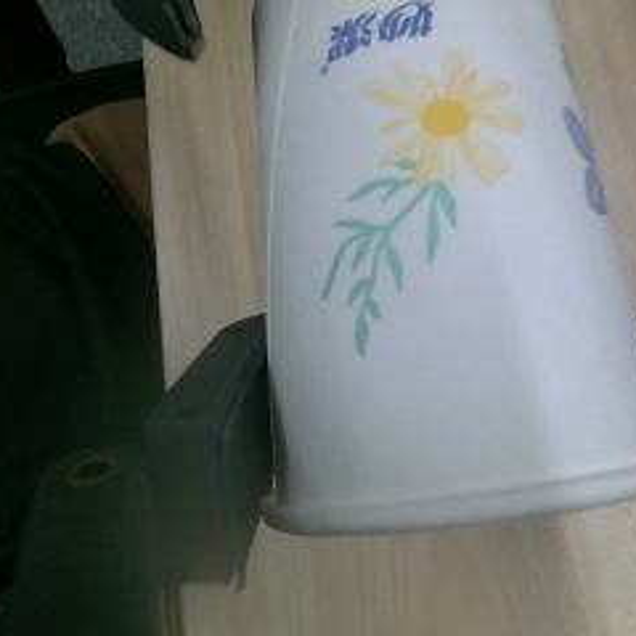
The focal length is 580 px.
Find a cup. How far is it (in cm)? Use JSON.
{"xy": [454, 266], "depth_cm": 5.8}
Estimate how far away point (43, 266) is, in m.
0.23
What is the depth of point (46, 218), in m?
0.25
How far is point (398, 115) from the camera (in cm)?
6.3
